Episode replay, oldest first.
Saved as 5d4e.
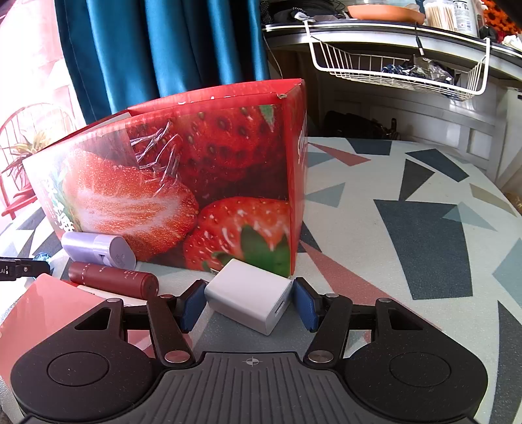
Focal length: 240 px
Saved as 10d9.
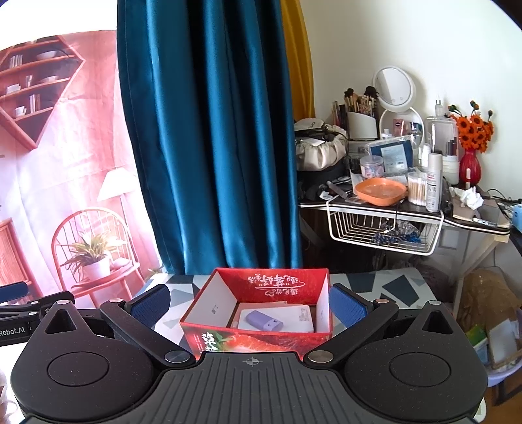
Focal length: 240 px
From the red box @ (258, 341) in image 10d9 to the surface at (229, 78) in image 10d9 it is 63.8 centimeters.
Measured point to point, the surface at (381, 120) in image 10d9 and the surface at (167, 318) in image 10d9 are 110.4 centimeters apart.
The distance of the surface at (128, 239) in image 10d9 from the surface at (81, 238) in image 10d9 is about 24.6 centimeters.
